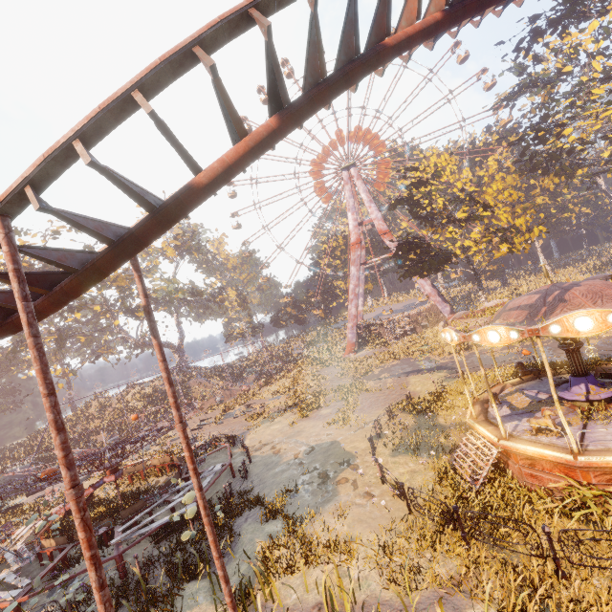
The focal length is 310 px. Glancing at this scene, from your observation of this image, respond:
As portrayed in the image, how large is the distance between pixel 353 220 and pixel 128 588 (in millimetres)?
43318

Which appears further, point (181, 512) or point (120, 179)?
point (181, 512)

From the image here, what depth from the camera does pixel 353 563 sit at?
28.9ft

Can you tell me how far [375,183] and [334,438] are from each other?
41651 mm

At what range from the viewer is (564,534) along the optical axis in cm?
795

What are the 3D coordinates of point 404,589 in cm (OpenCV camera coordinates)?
(239, 683, 738)

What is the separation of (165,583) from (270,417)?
15114 millimetres

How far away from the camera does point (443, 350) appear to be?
31016mm

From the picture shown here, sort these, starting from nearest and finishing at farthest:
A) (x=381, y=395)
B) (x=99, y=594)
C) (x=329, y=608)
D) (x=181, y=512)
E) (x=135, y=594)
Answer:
(x=99, y=594)
(x=329, y=608)
(x=135, y=594)
(x=181, y=512)
(x=381, y=395)

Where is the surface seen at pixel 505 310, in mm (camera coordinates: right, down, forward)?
(7294, 157, 11195)

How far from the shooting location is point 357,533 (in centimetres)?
934

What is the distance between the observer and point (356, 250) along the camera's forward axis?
44.8 m

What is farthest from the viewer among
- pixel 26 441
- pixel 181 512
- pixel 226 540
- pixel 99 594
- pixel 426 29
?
pixel 26 441

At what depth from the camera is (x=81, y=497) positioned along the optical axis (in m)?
4.14

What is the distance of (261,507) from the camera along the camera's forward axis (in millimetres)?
12852

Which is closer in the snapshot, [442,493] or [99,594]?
[99,594]

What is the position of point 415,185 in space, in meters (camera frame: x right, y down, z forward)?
(10.94, -11.99, 30.58)

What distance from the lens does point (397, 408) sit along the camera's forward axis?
1825 cm

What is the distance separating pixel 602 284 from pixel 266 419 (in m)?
22.3

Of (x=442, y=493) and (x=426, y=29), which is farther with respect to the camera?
(x=442, y=493)

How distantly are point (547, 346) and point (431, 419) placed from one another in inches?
558

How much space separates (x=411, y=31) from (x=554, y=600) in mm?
11748

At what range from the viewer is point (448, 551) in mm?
8219
